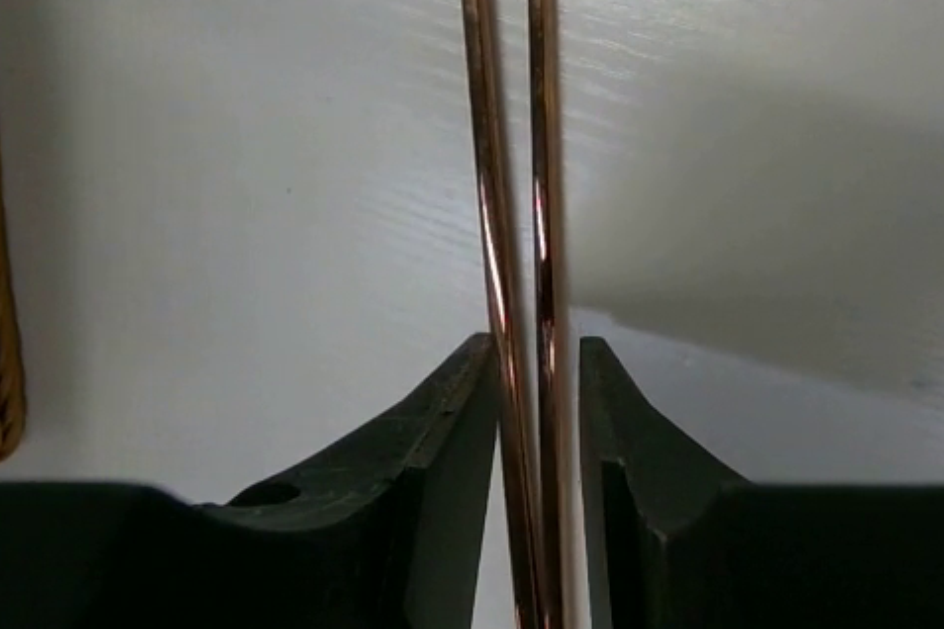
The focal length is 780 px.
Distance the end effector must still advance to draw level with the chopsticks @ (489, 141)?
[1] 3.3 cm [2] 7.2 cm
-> [1] 3.3 cm
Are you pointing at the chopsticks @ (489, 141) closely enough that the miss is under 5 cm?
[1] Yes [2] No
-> [1] Yes
